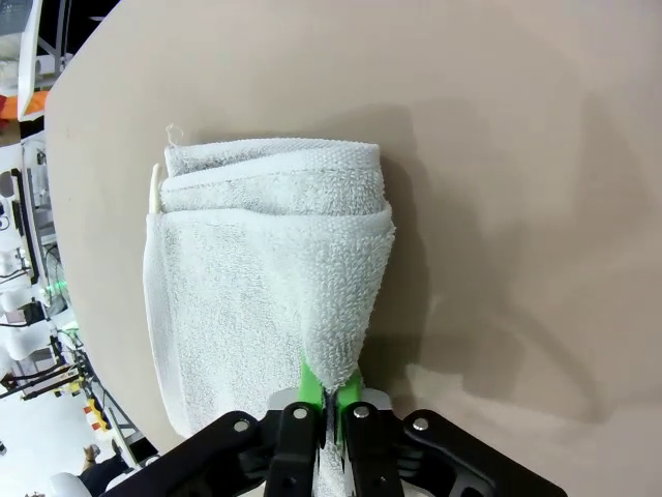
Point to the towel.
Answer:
(270, 281)

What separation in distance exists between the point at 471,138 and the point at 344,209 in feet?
0.159

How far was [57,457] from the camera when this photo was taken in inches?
87.89

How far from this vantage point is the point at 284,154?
5.42 inches

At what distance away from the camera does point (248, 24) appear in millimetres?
151

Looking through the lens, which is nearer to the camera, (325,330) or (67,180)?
(325,330)

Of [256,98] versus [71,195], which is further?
[71,195]

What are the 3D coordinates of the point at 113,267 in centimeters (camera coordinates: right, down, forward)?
(-24.1, 1.2, 36.4)

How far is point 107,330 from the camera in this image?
1.543 feet

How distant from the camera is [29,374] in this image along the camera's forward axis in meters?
1.582

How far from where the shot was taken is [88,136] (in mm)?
339

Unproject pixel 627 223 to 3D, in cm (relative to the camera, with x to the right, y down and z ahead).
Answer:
(8.3, -0.9, 8.2)

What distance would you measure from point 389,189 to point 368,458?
0.088 m

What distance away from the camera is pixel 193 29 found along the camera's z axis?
0.178m

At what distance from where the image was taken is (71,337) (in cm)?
137.3

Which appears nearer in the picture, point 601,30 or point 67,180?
point 601,30

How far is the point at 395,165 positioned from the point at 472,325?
0.202ft

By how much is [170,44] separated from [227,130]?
0.293 ft
